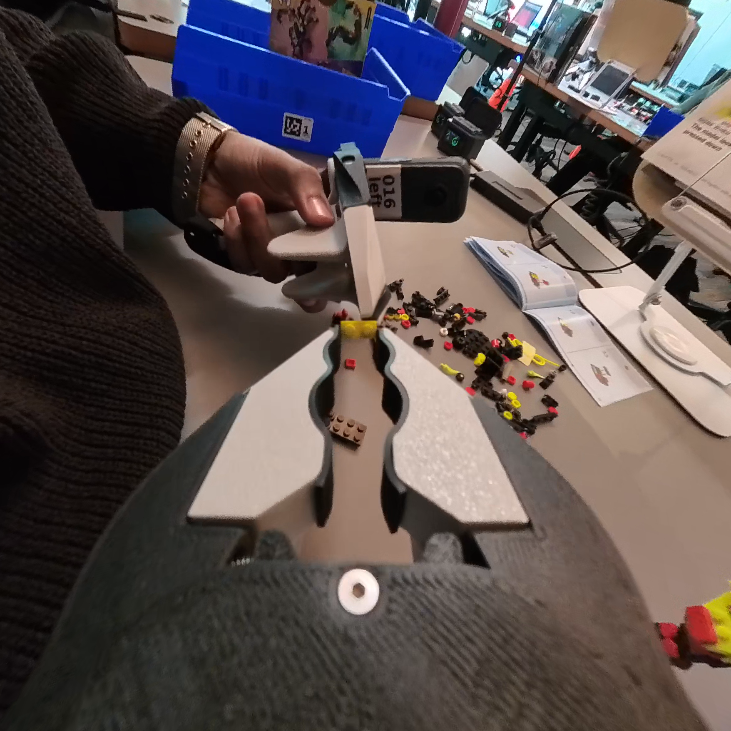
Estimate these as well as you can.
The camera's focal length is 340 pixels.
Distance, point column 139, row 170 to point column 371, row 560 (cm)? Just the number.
29.2
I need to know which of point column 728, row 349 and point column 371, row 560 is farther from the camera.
point column 728, row 349
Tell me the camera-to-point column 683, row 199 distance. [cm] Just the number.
33.7
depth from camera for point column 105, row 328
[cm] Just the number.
17.1
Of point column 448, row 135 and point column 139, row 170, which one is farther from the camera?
point column 448, row 135
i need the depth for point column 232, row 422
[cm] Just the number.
8.5
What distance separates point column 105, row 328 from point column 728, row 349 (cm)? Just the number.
74.3
